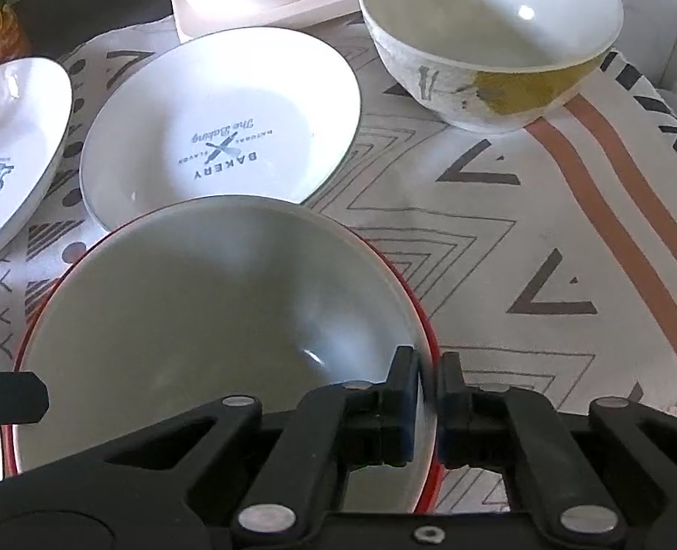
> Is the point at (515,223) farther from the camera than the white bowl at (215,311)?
yes
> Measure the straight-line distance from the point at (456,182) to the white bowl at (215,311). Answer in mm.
158 millimetres
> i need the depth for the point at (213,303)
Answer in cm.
20.7 centimetres
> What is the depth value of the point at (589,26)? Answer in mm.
275 millimetres
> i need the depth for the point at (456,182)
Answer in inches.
11.7 inches
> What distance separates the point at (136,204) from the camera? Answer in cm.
31.0 centimetres
